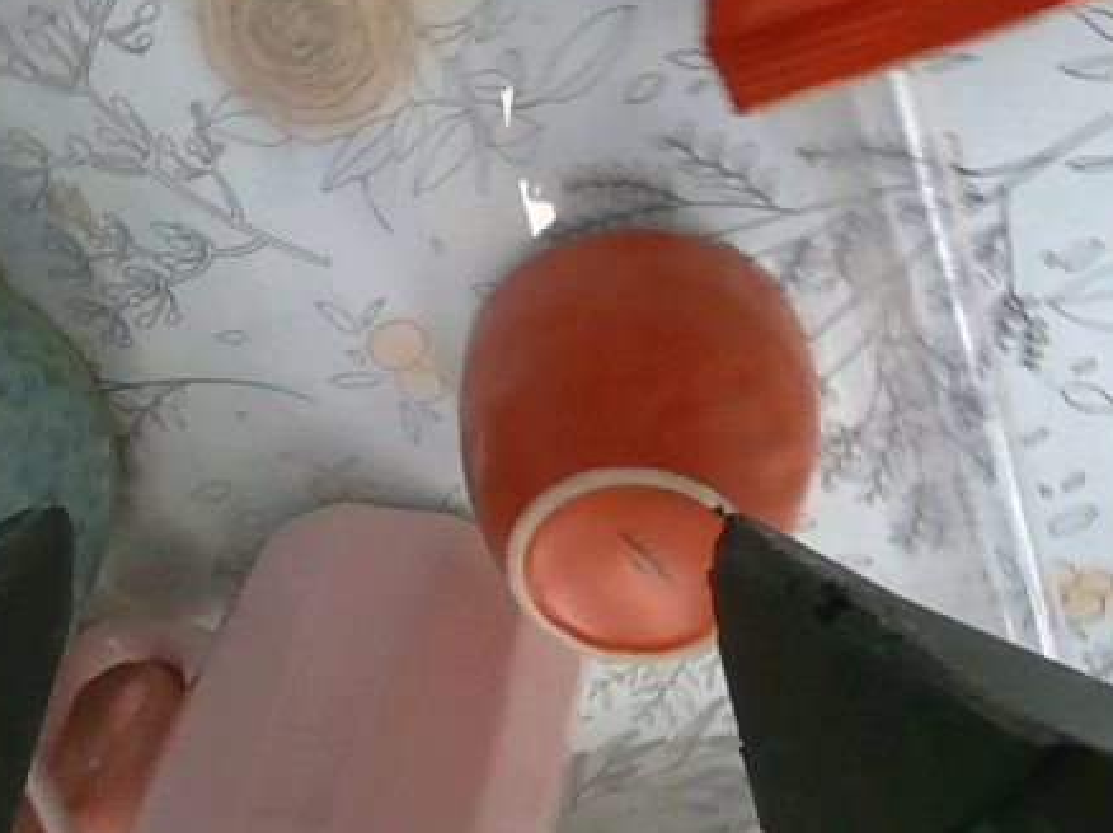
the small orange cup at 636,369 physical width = 2.2 in
